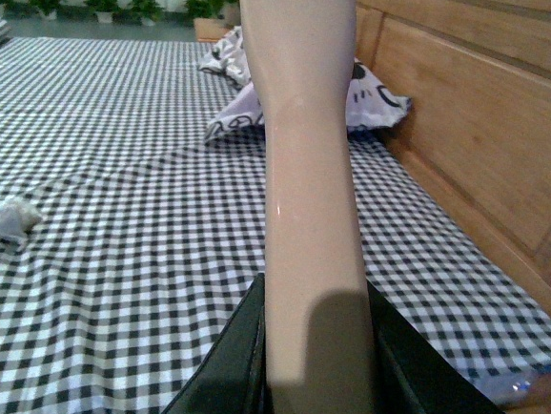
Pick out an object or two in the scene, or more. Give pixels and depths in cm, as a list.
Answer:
- long beige handle (306, 160): 9.3 cm

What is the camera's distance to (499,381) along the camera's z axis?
1.336 feet

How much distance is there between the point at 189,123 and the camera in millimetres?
854

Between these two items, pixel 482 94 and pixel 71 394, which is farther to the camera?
pixel 482 94

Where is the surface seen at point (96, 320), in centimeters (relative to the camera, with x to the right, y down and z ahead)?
(-19.1, 12.1, 40.5)

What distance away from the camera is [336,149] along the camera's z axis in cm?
9.6

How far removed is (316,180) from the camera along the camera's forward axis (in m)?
0.091

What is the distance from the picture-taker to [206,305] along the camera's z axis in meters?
0.432

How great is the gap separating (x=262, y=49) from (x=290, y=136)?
0.032m

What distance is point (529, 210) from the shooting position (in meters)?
0.507

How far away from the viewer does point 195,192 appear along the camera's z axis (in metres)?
0.626

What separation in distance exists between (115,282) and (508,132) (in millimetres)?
569

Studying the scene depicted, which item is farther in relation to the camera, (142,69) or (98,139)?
(142,69)

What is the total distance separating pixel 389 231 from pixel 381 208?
66 millimetres

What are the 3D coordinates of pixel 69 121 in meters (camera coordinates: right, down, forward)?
(-0.442, -0.183, 0.807)

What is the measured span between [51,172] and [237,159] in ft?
1.052

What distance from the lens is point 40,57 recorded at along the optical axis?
3.795 feet

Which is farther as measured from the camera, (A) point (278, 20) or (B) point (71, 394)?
(B) point (71, 394)
